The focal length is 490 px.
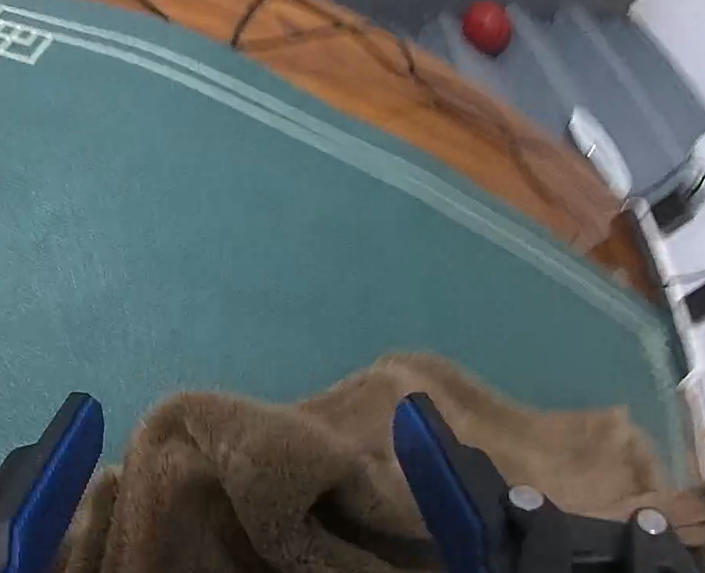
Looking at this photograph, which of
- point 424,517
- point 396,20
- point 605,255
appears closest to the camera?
point 424,517

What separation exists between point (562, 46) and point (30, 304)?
1966 mm

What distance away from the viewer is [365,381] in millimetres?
201

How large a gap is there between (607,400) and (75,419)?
38.7 cm

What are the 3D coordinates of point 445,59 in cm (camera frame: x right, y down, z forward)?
(35.5, -77.2, 153.4)

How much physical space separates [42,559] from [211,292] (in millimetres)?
146

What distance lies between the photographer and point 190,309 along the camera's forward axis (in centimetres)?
19.1

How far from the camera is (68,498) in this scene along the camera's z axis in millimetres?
78

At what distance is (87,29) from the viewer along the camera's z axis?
224mm

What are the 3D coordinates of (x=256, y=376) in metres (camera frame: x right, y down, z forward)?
(-0.039, 0.038, 0.195)

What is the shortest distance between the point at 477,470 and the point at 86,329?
14.6cm

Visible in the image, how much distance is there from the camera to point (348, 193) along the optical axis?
0.276 meters

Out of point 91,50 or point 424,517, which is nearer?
point 424,517

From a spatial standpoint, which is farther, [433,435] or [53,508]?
[433,435]

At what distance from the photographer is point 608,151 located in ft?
4.260

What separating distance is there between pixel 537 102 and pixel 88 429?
1.617 m

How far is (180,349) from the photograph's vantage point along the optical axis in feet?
0.594

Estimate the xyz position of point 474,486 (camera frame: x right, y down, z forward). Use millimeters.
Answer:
(24, 37, 84)

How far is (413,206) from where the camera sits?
0.305m

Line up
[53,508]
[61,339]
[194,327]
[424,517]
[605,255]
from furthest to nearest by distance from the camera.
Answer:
[605,255], [194,327], [61,339], [424,517], [53,508]

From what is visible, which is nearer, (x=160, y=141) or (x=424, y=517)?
(x=424, y=517)

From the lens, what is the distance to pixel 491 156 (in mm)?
412
